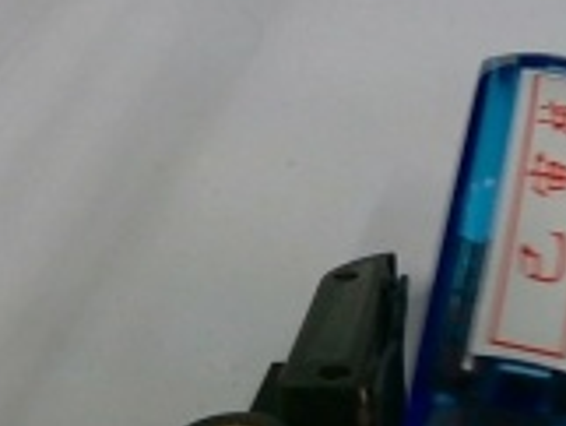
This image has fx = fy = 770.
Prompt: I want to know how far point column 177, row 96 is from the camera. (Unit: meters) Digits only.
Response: 0.170

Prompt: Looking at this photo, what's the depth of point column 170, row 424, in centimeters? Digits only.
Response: 12.4

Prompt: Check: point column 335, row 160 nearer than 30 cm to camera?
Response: yes

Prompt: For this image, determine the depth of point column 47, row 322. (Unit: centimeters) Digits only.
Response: 13.8

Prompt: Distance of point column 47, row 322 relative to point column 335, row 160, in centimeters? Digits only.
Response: 6.0

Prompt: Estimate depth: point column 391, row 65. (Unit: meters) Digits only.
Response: 0.171

